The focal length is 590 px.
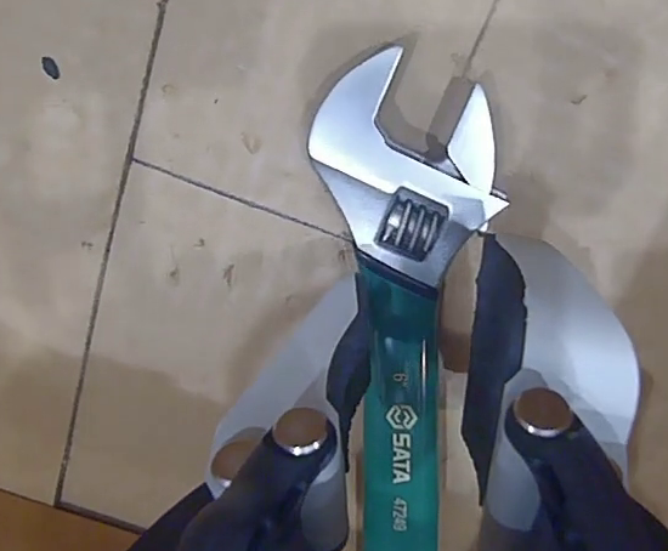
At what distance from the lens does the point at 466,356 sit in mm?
142

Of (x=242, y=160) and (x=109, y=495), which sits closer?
(x=242, y=160)

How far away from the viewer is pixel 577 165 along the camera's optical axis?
11.8 centimetres

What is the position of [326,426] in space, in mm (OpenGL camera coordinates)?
(-1, -23, -89)

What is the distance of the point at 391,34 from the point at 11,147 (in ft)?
0.277

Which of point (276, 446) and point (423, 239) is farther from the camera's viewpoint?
point (423, 239)

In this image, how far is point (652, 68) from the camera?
0.109 m

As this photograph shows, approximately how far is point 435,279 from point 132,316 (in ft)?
0.239

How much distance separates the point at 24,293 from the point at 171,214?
4.4cm

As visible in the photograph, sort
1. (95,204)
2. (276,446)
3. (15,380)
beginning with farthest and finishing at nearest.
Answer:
(15,380), (95,204), (276,446)

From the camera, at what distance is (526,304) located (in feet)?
0.337

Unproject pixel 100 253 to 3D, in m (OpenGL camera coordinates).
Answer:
(-0.053, 0.005, -0.142)

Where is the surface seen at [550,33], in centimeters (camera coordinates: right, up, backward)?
(4.2, 4.8, -11.0)

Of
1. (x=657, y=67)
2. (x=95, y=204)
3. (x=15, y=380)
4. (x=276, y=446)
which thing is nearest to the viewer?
(x=276, y=446)

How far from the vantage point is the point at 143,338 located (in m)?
0.150

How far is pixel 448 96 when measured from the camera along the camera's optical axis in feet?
0.384

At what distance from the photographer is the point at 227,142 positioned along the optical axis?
5.04 inches

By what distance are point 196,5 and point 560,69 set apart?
7.2cm

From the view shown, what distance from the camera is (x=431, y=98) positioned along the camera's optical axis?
0.118m

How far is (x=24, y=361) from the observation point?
158 mm

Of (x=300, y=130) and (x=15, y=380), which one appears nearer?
(x=300, y=130)
